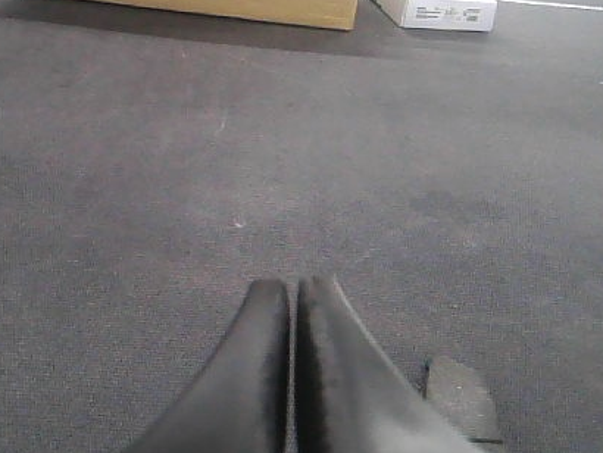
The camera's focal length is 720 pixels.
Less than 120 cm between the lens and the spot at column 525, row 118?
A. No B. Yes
B. Yes
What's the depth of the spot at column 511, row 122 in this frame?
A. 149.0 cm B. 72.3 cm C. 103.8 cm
B. 72.3 cm
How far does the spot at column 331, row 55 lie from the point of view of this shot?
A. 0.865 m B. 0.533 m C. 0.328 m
A. 0.865 m
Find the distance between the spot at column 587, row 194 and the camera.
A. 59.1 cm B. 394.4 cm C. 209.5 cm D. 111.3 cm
A. 59.1 cm
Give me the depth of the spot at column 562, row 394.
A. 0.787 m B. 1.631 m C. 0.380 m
C. 0.380 m
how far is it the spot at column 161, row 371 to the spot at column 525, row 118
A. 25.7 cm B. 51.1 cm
B. 51.1 cm
